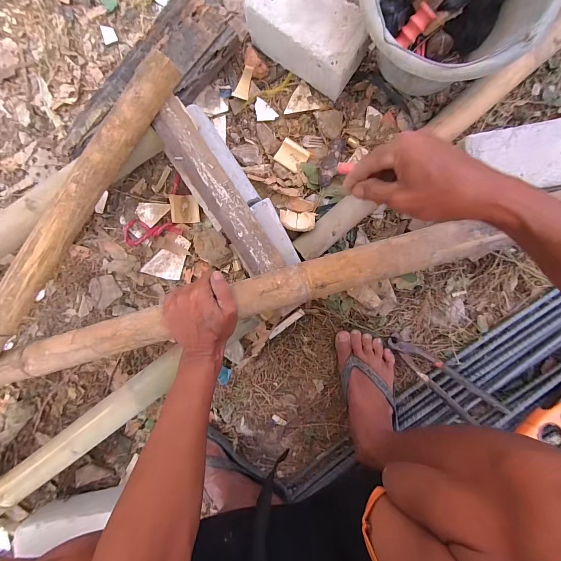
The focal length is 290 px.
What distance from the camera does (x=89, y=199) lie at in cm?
44.9

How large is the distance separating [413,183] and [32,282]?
0.560 m

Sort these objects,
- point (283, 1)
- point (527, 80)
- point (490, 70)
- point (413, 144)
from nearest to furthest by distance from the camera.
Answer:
point (413, 144)
point (490, 70)
point (283, 1)
point (527, 80)

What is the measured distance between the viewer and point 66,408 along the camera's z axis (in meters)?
0.672

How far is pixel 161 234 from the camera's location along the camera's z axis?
60.5 centimetres

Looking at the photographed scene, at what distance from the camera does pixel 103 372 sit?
65.6cm

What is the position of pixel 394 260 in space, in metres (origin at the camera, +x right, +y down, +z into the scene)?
(0.168, -0.031, 0.430)

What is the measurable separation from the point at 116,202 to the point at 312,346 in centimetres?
50.5

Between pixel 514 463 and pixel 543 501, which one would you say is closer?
pixel 543 501

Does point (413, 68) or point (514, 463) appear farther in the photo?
point (413, 68)

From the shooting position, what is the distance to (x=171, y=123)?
44.5 cm

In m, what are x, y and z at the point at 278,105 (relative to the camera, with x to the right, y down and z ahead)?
(-0.005, -0.347, 0.555)

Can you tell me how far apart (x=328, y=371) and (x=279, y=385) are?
10.6 cm

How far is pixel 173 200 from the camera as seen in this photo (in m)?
0.580

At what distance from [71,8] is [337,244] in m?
0.713

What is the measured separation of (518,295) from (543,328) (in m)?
0.067

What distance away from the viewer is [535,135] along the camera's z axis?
0.429m

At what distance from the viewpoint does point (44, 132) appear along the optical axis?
0.598 meters

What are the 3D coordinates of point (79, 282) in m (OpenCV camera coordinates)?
(-0.426, 0.001, 0.628)

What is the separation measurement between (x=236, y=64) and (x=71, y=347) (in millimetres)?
603

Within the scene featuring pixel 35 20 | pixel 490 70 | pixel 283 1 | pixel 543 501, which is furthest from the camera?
pixel 35 20

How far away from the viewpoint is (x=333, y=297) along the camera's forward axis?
585mm
